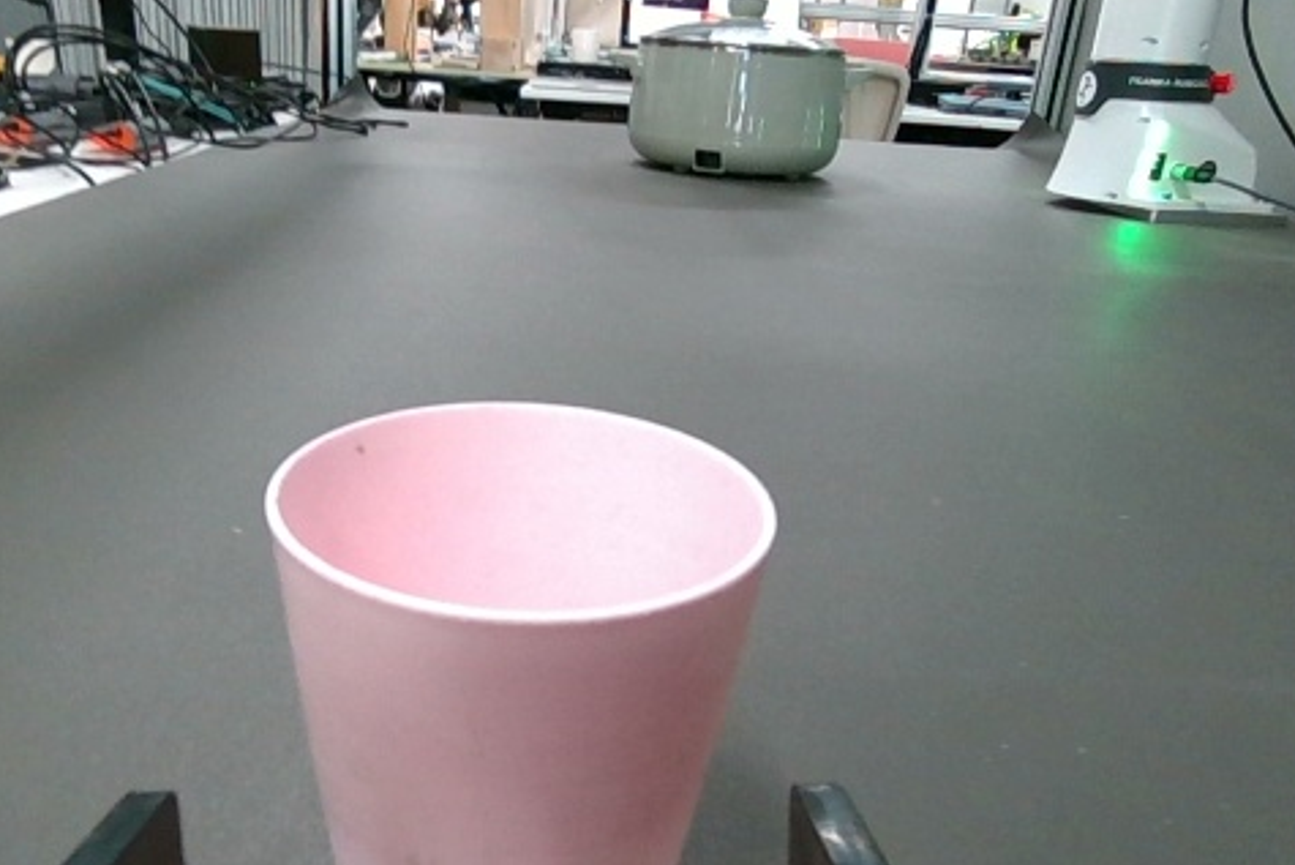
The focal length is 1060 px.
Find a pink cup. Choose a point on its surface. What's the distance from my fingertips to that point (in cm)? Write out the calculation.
Where the fingertips would meet: at (493, 861), depth ≈ 16.4 cm
Pink cup: at (516, 585), depth ≈ 19.3 cm
Forward = object depth - fingertip depth = 19.3 - 16.4 = 2.9 cm
Right of the fingertips ≈ 0.2 cm
Down from the fingertips ≈ -4.0 cm
Distance = √(forward² + right² + down²) = √(2.9² + 0.2² + (-4.0)²) = 4.9 cm
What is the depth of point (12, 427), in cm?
38.3
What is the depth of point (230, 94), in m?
1.409
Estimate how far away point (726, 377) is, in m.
0.488
